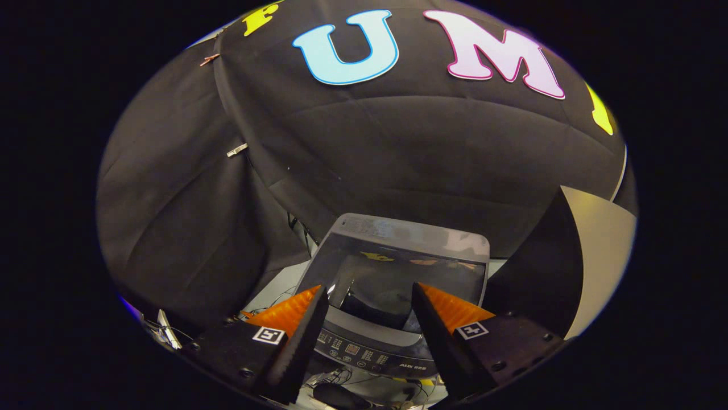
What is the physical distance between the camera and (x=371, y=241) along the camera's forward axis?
1.251 feet

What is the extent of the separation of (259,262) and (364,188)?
93.6cm

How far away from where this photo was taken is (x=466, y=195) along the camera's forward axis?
0.596 m

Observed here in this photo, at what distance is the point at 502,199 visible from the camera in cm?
53.3

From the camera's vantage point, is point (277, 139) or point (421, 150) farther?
point (277, 139)

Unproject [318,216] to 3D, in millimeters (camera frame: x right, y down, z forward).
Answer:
(-295, 26, 1060)

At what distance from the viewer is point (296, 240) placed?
1203 mm

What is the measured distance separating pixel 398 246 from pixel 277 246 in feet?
3.516

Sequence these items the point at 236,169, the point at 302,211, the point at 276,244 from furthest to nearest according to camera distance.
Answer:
the point at 276,244
the point at 302,211
the point at 236,169

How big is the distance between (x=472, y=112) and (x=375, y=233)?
441mm

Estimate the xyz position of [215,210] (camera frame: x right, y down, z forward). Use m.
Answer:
(-0.763, -0.014, 0.694)

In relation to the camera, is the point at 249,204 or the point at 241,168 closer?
the point at 241,168

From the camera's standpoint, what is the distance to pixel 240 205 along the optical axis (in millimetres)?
818

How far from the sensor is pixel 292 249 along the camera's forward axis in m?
1.239

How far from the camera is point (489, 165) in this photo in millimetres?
466

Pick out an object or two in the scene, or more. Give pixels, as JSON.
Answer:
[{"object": "grey top-loading washing machine", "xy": [392, 364]}]

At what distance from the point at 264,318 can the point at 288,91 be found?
73.6 cm

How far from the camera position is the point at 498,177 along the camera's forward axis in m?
0.481
